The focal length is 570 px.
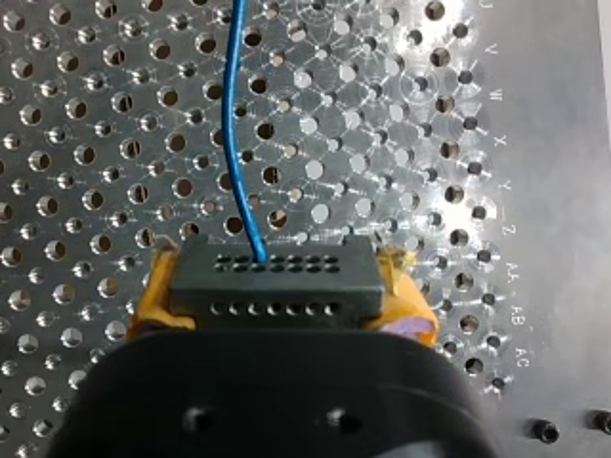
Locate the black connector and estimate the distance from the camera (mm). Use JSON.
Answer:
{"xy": [273, 277], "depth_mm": 115}

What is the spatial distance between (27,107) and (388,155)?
0.545 feet

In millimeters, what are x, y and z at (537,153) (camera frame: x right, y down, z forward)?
(109, -35, 278)

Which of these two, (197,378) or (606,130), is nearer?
(197,378)

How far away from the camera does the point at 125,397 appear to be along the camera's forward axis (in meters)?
0.07

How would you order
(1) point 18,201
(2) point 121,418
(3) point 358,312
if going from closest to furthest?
1. (2) point 121,418
2. (3) point 358,312
3. (1) point 18,201

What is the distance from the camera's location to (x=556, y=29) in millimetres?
273

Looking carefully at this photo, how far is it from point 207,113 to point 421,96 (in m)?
0.10

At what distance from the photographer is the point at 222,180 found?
0.27 m

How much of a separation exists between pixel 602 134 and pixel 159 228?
21.3cm

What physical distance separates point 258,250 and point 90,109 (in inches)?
6.79

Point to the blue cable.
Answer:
[233,144]

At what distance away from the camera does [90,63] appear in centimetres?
25.7

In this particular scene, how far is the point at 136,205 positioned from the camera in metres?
0.27

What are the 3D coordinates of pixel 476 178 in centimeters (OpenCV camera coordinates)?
(8.0, -2.4, 27.7)

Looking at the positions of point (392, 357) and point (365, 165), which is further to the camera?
point (365, 165)

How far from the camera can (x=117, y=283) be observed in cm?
26.8

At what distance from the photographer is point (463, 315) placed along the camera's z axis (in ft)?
0.93

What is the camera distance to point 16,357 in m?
0.27
